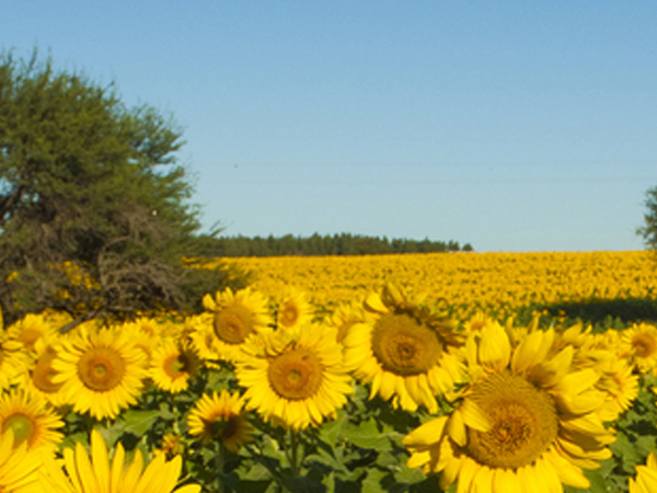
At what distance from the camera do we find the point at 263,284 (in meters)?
43.3

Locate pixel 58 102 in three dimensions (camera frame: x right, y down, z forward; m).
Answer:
(-4.98, -2.71, 23.04)

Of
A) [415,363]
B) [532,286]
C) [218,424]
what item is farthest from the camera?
[532,286]

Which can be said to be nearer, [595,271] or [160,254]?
[160,254]

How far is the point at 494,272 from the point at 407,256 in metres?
8.28

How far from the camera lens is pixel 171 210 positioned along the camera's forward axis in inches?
904

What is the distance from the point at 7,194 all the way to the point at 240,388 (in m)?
18.6

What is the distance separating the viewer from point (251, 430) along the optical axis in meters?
3.82

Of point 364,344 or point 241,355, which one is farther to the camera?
point 241,355

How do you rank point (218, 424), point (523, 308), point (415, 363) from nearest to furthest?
1. point (415, 363)
2. point (218, 424)
3. point (523, 308)

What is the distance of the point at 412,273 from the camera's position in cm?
4719

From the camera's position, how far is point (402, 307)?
132 inches

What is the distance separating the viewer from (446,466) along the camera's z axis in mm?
2128

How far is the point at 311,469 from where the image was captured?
340cm

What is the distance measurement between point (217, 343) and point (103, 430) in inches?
36.1

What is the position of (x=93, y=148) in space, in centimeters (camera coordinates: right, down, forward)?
(-414, -176, 2192)

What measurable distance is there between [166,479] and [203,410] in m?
2.50

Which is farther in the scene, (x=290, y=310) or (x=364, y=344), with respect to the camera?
(x=290, y=310)

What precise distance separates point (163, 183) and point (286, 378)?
19.5m

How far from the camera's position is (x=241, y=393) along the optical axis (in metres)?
4.53

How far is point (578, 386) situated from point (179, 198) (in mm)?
21609

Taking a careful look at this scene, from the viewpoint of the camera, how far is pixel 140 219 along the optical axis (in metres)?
21.9

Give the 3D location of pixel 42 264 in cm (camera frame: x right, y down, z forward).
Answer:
(-505, 33, 2207)
